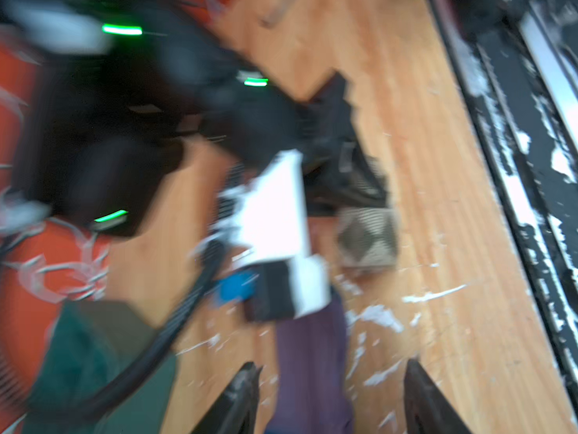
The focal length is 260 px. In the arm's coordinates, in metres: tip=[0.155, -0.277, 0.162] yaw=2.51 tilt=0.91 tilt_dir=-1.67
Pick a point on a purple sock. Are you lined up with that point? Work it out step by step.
Purple sock: at (312, 408)
Going straight down, the gripper lands at: (424, 335)
Offset right in the image ≈ -0.104 m
Offset up in the image ≈ -0.063 m
Image right, in the arm's axes = (cos(yaw), sin(yaw)) = (cos(2.51), sin(2.51)) = (-0.807, 0.590)
Image up, in the arm's axes = (-sin(yaw), cos(yaw)) = (-0.590, -0.807)
Move = offset right × image right + offset up × image up = -0.104 × (-0.807, 0.590) + (-0.063) × (-0.590, -0.807) = (0.121, -0.011) m
New position = tip + move = (0.155, -0.277) + (0.121, -0.011) = (0.276, -0.288) m
Distance to move = √(0.121² + (-0.011)²) = 0.121 m
Lined up (within 0.02 m)? 0.121 ≥ 0.02, so no
